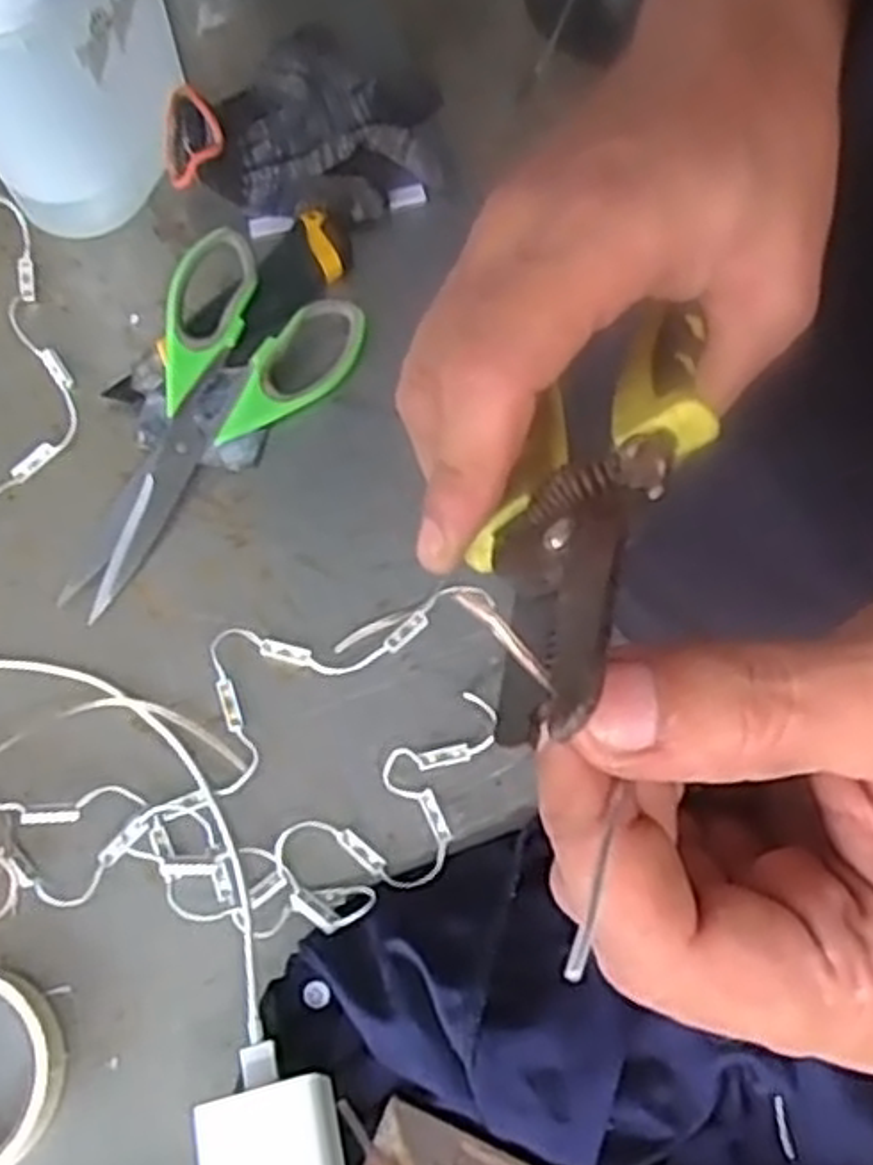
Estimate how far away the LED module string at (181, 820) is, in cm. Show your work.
Edges: (0, 808), (495, 713)
Physical size: about 25.0 cm
Apparent size = sqrt((495 - 0)^2 + (808 - 713)^2) = 504 px
Focal length: about 1070 px
Distance from the camera = focal length * physical size / apparent size = 1070 * 25.0 / 504 = 53.1 cm
